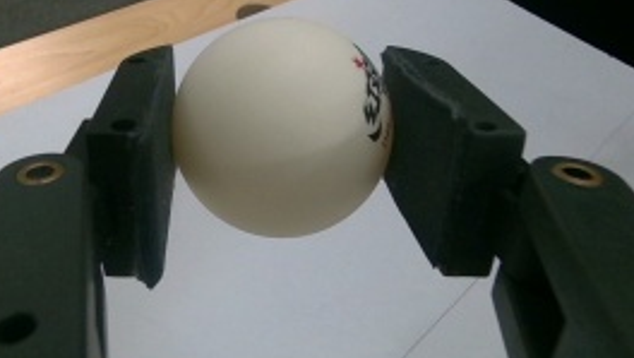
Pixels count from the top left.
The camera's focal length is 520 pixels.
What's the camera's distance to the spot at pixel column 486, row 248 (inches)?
3.7 inches.
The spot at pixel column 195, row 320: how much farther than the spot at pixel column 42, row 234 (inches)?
9.1 inches.
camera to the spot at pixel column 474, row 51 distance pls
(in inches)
21.0 inches.
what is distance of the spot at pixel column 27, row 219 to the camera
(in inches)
2.5 inches.
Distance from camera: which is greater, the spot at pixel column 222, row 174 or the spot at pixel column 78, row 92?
The spot at pixel column 78, row 92.
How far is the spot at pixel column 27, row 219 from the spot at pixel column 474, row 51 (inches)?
20.7 inches.
